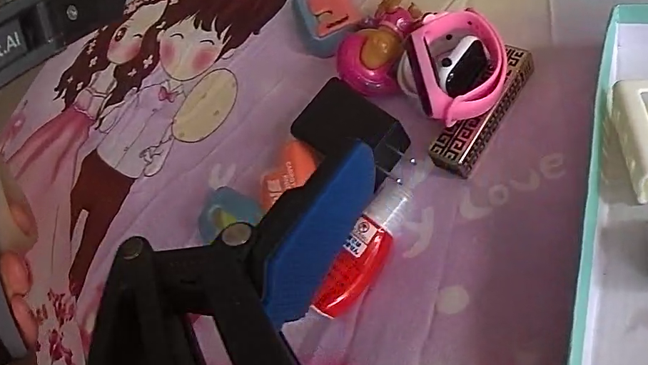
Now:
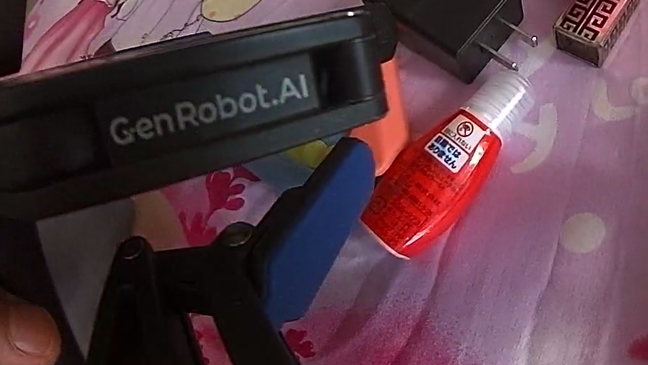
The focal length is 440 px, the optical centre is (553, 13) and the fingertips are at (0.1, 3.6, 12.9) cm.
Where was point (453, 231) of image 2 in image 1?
[363, 300]
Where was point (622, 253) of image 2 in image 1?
[481, 314]
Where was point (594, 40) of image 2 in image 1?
[454, 160]
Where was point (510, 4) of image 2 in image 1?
[393, 136]
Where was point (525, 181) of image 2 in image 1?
[411, 263]
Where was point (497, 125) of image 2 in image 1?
[386, 224]
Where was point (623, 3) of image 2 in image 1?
[480, 128]
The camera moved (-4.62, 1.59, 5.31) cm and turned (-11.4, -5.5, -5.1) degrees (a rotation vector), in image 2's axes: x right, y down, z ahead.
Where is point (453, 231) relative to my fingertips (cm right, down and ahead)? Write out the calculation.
Match in image 1: (363, 300)
Lens distortion: too large to triangulate
Estimated depth ~ 13.0 cm
Right of the camera ~ -3.3 cm
Down from the camera ~ 7.2 cm
Offset = (right, down, depth) - fingertips = (-3.3, 7.2, 13.0) - (0.1, 3.6, 12.9) = (-3.4, 3.6, 0.1) cm
Is that point where the fingertips would close? no
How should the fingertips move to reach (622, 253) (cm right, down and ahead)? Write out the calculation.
Match in image 1: (481, 314)
Lens distortion: too large to triangulate
Estimated depth ~ 12.2 cm
Right of the camera ~ 2.2 cm
Down from the camera ~ 7.5 cm
Offset = (right, down, depth) - fingertips = (2.2, 7.5, 12.2) - (0.1, 3.6, 12.9) = (2.1, 3.9, -0.7) cm
Is that point where the fingertips would close? no
